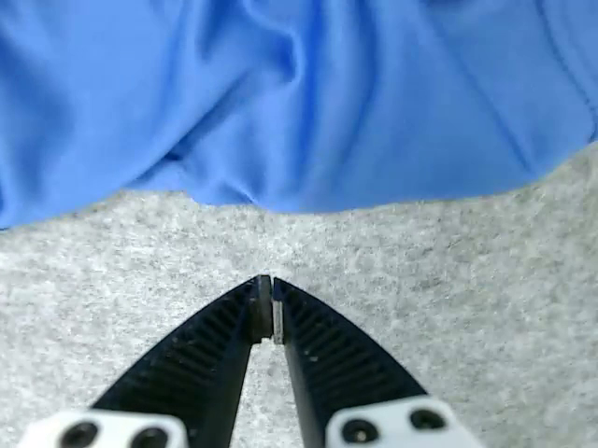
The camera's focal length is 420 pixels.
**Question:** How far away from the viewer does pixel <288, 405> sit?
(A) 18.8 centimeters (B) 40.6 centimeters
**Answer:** (A) 18.8 centimeters

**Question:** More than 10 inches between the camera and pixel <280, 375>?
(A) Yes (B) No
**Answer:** (B) No

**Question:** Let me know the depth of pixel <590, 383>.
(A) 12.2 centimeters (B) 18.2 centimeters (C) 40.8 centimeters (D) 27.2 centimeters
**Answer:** (B) 18.2 centimeters

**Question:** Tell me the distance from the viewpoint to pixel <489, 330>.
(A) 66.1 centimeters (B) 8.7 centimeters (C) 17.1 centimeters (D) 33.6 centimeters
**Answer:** (C) 17.1 centimeters

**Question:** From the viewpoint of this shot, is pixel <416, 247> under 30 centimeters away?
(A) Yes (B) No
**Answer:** (A) Yes

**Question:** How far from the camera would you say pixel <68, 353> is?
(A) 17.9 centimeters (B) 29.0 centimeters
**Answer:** (A) 17.9 centimeters

